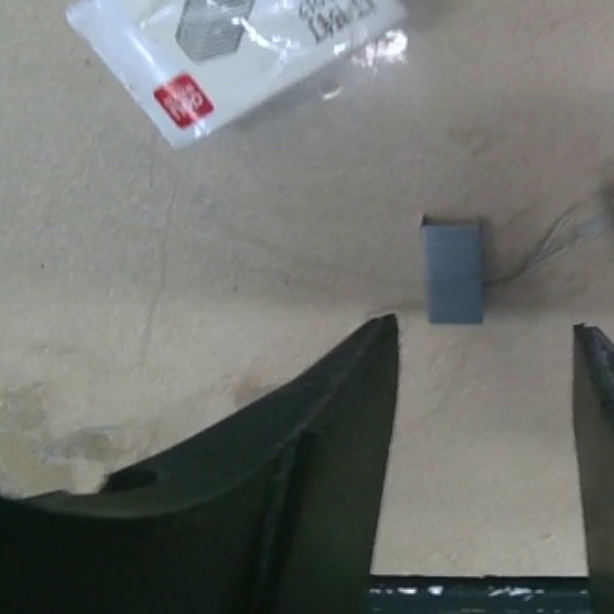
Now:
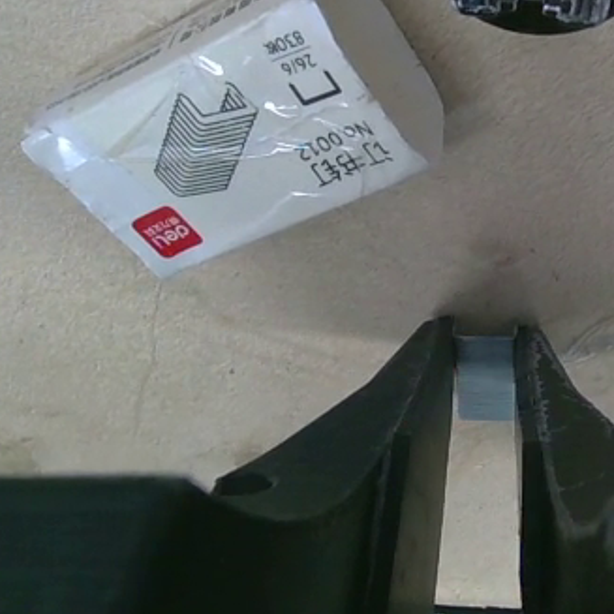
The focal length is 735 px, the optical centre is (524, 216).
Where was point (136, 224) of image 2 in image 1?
[157, 93]
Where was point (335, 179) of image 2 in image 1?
[328, 35]
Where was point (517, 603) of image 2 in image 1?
[521, 573]
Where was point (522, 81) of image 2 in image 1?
out of view
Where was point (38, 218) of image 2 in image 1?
[68, 128]
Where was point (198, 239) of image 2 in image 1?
[210, 107]
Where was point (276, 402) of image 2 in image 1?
[275, 323]
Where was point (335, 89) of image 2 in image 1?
out of view
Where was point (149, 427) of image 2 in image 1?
[155, 361]
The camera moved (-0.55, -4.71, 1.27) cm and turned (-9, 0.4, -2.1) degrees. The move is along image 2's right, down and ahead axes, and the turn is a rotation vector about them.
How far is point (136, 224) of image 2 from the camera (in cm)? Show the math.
Match in image 1: (157, 93)
Lens distortion: small
Without the rotation = (157, 93) rotated by (9, -0.4, 2.1) degrees = (142, -45)
Parallax in y = -45 − 224 = -269 px
Pixels from centre = -45 − 216 = -261 px
Depth = (focal length × move down − pixels from centre × move ahead) ÷ parallax = (735 × (-4.71) − (-261) × 1.27) ÷ (-269) = (-3461.85 − (-331.47)) ÷ (-269) = -3130.38 ÷ (-269) = 11.6 cm
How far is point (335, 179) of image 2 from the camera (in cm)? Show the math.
Match in image 1: (328, 35)
Lens distortion: small
Without the rotation = (328, 35) rotated by (9, -0.4, 2.1) degrees = (321, -102)
Parallax in y = -102 − 179 = -281 px
Pixels from centre = -102 − 216 = -318 px
Depth = (focal length × move down − pixels from centre × move ahead) ÷ parallax = (735 × (-4.71) − (-318) × 1.27) ÷ (-281) = (-3461.85 − (-403.86)) ÷ (-281) = -3057.99 ÷ (-281) = 10.9 cm
